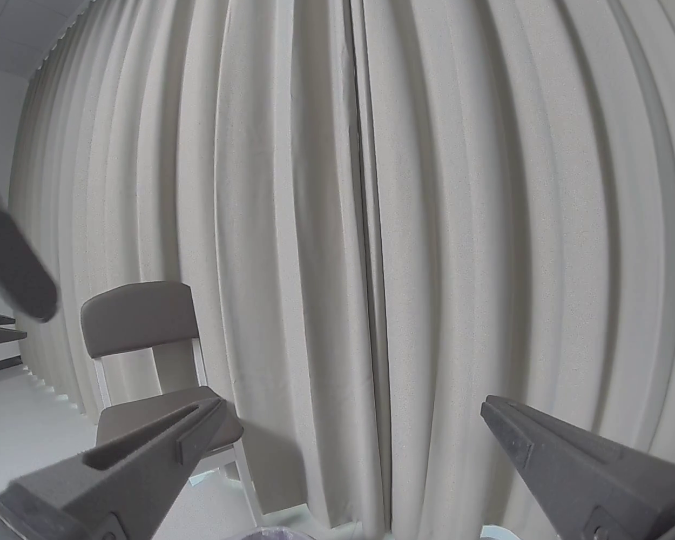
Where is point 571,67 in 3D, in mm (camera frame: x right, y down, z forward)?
(448, -390, 358)

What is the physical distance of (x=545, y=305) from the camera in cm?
47.4

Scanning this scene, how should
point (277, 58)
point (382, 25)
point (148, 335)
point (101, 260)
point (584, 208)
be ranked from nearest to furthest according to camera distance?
1. point (584, 208)
2. point (382, 25)
3. point (277, 58)
4. point (148, 335)
5. point (101, 260)

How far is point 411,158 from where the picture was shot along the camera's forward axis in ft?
1.695

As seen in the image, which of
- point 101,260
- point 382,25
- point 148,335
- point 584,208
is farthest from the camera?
point 101,260

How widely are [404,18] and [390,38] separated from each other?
8.5 cm

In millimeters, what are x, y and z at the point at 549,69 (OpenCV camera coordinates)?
(418, -398, 390)

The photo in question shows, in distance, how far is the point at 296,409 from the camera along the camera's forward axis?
0.741 metres

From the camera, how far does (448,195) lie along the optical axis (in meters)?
0.510

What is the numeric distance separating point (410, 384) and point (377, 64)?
0.684m

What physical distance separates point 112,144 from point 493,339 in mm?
1390

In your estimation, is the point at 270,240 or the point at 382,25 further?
the point at 270,240

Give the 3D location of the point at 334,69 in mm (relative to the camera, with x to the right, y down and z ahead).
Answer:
(-10, -448, 545)

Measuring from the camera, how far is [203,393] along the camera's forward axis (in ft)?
2.589

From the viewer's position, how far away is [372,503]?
1.974ft

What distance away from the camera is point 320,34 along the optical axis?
564mm

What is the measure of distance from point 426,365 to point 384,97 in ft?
1.831

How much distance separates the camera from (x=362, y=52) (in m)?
0.519

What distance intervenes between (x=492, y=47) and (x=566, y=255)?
46.2 centimetres

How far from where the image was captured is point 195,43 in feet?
2.449

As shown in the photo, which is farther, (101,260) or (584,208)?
(101,260)

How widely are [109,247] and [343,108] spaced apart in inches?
38.93

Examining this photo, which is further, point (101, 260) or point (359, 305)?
point (101, 260)
